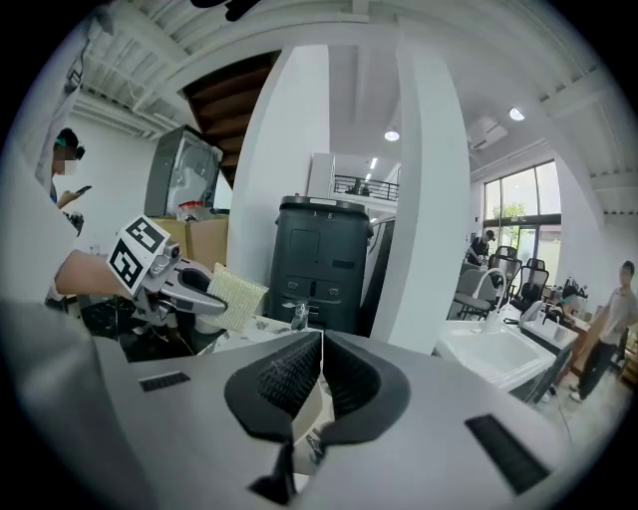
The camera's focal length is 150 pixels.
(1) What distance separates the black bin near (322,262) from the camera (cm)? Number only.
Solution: 81.4
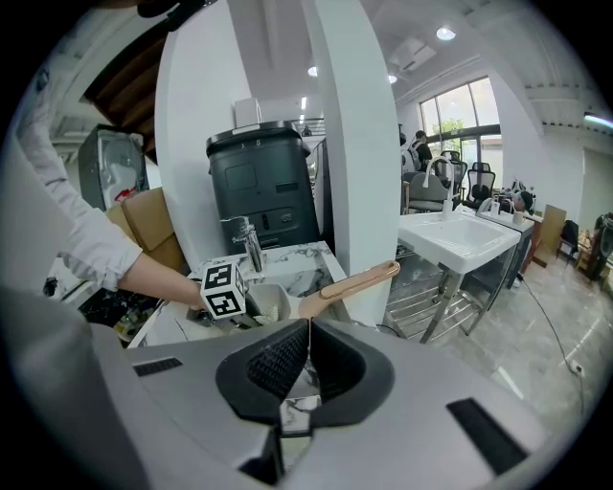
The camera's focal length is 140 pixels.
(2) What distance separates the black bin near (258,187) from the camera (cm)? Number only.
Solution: 69.3
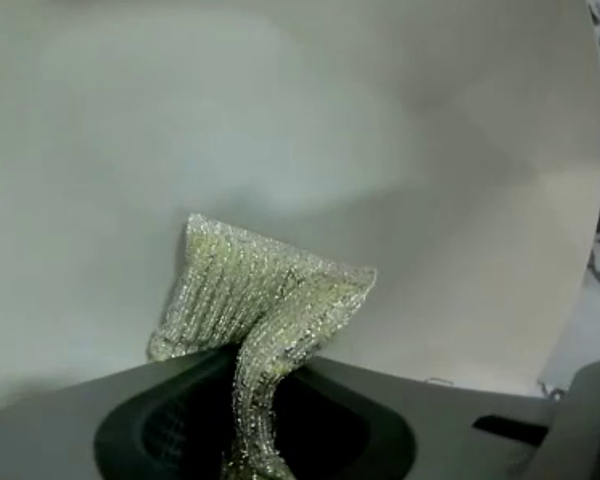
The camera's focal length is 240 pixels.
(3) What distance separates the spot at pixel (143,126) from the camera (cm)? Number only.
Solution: 6.7
